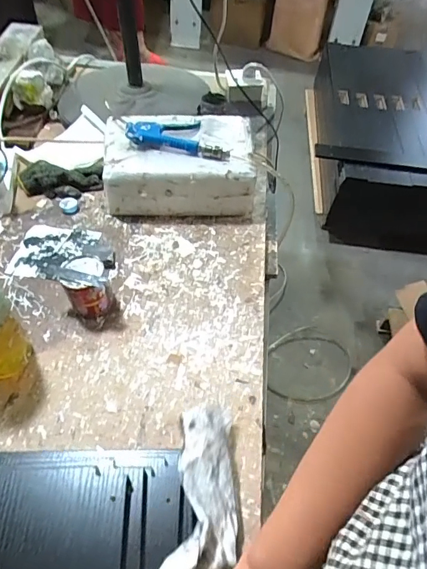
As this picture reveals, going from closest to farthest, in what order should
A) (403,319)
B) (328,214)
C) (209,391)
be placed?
(209,391), (403,319), (328,214)

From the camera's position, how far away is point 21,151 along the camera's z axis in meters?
0.935

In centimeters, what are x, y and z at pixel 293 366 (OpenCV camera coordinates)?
(30.0, 30.8, 161.2)

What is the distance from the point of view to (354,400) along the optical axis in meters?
0.401

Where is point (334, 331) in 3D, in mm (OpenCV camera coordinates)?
(522, 205, 1851)

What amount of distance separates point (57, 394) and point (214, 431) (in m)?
0.234

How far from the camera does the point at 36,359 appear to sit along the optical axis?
616mm

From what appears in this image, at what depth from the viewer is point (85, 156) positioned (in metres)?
0.938

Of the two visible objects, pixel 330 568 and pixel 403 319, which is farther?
pixel 403 319

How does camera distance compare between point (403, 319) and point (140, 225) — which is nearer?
point (140, 225)

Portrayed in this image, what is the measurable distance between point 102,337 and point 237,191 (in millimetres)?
347

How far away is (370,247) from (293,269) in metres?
0.418

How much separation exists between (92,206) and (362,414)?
25.64 inches

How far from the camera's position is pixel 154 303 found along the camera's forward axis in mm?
684

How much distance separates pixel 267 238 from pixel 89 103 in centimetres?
55.6

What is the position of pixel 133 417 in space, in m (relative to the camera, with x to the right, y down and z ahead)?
(-0.104, 0.174, 0.559)

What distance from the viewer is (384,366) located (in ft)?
1.263

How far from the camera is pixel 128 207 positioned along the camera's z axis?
80.0 centimetres

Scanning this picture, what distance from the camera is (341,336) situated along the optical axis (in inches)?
73.17

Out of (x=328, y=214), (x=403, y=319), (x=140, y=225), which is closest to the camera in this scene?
(x=140, y=225)

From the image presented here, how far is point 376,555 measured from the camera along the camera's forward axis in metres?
0.283

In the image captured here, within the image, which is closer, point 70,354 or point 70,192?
point 70,354

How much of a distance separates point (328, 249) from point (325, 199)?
25.5 cm
